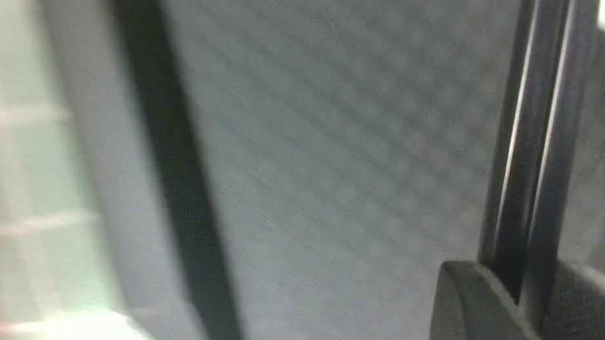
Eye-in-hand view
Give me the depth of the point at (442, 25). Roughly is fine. ~22 centimetres
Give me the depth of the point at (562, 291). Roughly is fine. ~11 centimetres
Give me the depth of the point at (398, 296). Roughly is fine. ~24 centimetres
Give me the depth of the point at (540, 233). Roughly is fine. ~11 centimetres
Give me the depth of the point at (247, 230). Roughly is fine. ~23 centimetres
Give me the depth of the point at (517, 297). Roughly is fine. ~12 centimetres
